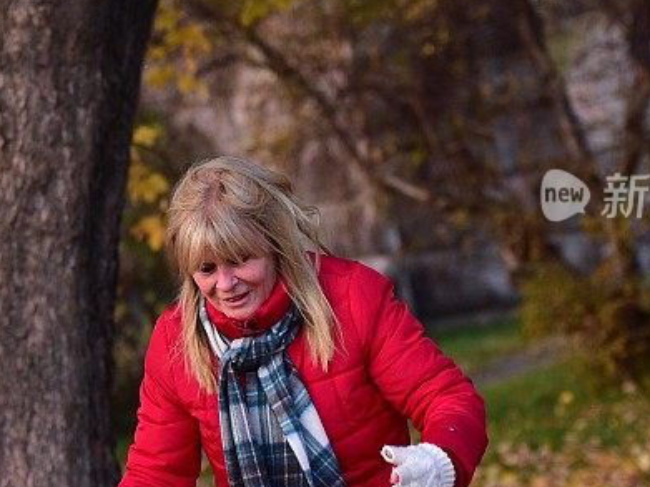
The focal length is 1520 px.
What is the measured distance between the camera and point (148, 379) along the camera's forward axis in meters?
3.00

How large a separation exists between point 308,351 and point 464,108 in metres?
9.82

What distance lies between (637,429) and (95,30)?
6.05 metres

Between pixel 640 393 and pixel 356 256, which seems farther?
pixel 356 256

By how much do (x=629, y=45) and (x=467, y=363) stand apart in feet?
14.0

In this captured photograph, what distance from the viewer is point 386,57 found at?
40.3 feet

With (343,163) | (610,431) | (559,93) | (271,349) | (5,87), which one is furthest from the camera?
(343,163)

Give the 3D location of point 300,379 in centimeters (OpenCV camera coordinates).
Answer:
(-5, 25, 283)

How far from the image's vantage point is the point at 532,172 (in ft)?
38.6

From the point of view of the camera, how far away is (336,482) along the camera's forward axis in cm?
279

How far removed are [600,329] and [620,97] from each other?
2076 mm

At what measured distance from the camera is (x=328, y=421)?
112 inches

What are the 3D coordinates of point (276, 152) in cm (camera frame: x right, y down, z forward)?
(-41, -78, 1295)

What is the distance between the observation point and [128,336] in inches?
529

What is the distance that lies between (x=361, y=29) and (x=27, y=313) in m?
8.43

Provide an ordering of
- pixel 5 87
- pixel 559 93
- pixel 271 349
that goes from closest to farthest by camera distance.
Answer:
pixel 271 349 < pixel 5 87 < pixel 559 93

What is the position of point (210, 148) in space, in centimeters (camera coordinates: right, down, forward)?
(-107, -89, 1412)

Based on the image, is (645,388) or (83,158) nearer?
(83,158)

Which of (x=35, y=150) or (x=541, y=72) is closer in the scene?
(x=35, y=150)

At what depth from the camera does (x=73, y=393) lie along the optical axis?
415 cm

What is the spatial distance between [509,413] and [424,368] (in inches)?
330

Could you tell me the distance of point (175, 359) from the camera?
297 cm

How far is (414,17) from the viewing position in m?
12.0
